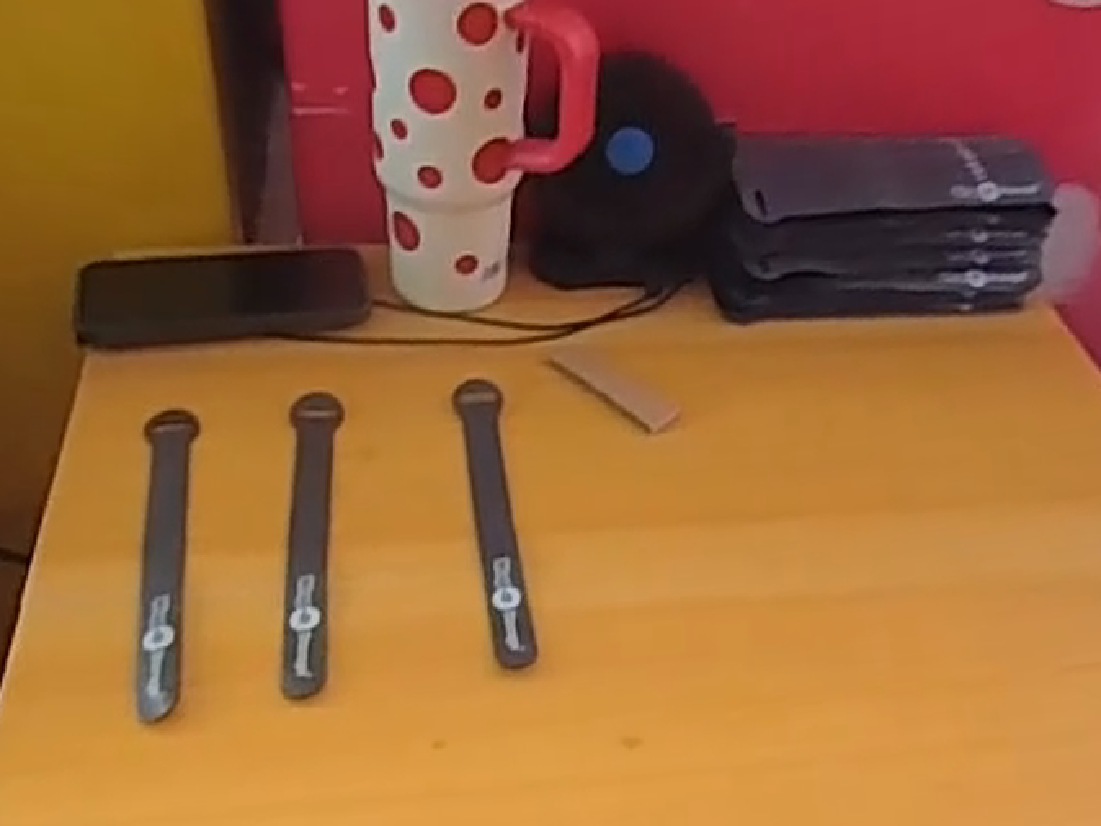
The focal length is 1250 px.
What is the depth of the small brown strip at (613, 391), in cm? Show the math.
Endpoints: (556, 349), (669, 427)
Real size ~ 7.8 cm
Size in the image = sqrt((669 - 556)**2 + (427 - 349)**2) = 137 px
Distance from the camera = focal length * real size / size in the image = 1250 * 7.8 / 137 = 71.2 cm
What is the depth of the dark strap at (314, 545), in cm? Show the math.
Endpoints: (318, 391), (306, 698)
Real size ~ 15.0 cm
Size in the image = sqrt((318 - 306)**2 + (698 - 391)**2) = 307 px
Distance from the camera = focal length * real size / size in the image = 1250 * 15.0 / 307 = 61.1 cm
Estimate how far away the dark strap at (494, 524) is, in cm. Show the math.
Endpoints: (473, 379), (522, 669)
Real size ~ 14.8 cm
Size in the image = sqrt((522 - 473)**2 + (669 - 379)**2) = 294 px
Distance from the camera = focal length * real size / size in the image = 1250 * 14.8 / 294 = 62.9 cm
